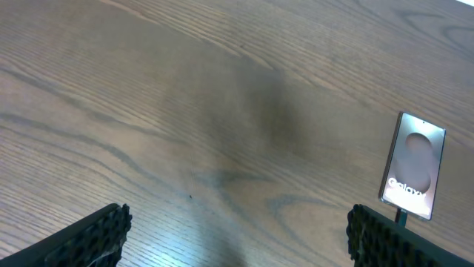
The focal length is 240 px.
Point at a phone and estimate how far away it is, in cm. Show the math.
Location: (413, 162)
Edge pixels: (387, 159), (438, 171)
Apparent size = √((438 − 387)² + (171 − 159)²) = 52 px
Real size ≈ 8.5 cm
Distance = focal length × real size / apparent size = 240 × 8.5 / 52 = 39.2 cm
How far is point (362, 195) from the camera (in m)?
0.364
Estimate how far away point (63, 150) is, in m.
0.346
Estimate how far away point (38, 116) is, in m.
0.359
